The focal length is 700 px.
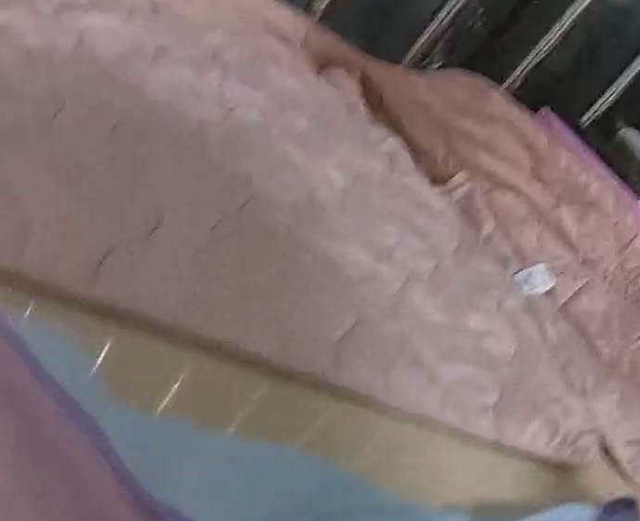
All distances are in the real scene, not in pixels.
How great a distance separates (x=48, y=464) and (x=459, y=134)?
2.010 ft

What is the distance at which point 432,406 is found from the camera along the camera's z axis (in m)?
0.352

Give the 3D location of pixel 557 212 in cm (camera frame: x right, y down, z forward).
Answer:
(25.2, -6.0, 71.8)

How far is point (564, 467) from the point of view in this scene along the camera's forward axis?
1.374 ft

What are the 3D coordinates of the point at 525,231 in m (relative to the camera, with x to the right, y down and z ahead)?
(0.216, -0.037, 0.719)

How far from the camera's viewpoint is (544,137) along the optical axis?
69.0cm

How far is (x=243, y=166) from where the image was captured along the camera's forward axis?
436mm

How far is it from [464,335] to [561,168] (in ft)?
1.111

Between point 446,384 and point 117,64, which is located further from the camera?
point 117,64

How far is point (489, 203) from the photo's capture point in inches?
28.84

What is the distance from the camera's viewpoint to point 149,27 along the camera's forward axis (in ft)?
1.823

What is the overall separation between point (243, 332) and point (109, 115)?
16.6 cm

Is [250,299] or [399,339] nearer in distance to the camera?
[250,299]

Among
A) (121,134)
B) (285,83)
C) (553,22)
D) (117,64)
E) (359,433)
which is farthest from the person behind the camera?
(553,22)

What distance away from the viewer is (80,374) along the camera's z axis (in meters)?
0.226

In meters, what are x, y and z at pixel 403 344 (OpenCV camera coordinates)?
(0.046, 0.045, 0.381)

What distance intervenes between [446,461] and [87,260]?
194 millimetres

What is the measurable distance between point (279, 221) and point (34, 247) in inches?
6.67

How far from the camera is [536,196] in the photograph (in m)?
0.724

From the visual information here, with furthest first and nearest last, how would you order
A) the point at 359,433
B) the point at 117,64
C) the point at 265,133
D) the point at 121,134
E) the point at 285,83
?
the point at 285,83, the point at 265,133, the point at 117,64, the point at 121,134, the point at 359,433

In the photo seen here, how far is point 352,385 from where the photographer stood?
1.047 feet

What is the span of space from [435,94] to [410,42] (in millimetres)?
180

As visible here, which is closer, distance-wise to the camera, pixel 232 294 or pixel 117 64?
pixel 232 294
